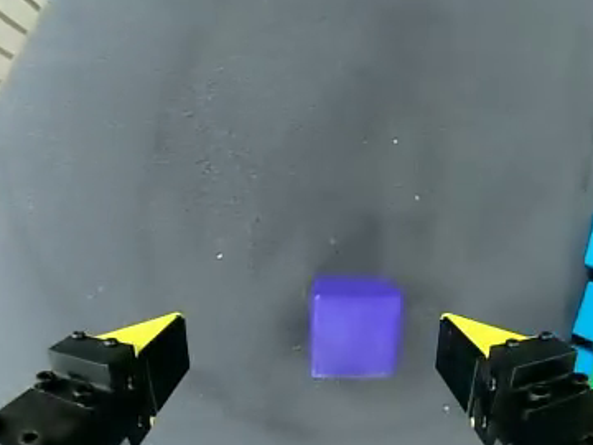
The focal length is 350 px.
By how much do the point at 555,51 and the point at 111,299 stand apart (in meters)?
0.253

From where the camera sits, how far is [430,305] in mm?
135

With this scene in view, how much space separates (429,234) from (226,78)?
10.6cm

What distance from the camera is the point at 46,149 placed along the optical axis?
141 mm

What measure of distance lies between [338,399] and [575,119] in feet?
0.587

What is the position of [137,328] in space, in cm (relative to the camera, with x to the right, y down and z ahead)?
(-4.9, 3.3, 9.5)

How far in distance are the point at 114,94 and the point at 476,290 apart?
18.5 centimetres

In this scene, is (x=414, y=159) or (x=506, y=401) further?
(x=414, y=159)

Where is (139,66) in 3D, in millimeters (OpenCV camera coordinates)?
(-74, -70, 138)

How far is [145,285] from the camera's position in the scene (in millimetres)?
140

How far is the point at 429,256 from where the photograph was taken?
0.134 meters

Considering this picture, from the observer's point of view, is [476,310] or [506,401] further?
[476,310]

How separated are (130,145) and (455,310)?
15.7 centimetres

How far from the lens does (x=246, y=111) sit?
136mm

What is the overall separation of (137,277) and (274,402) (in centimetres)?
8.0

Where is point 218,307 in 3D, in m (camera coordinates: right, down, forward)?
(-0.032, 0.035, 0.138)

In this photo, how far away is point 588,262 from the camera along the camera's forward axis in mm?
129

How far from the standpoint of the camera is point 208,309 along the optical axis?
0.139 meters

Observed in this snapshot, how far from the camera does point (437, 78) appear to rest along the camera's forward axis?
132mm

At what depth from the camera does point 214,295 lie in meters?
0.138
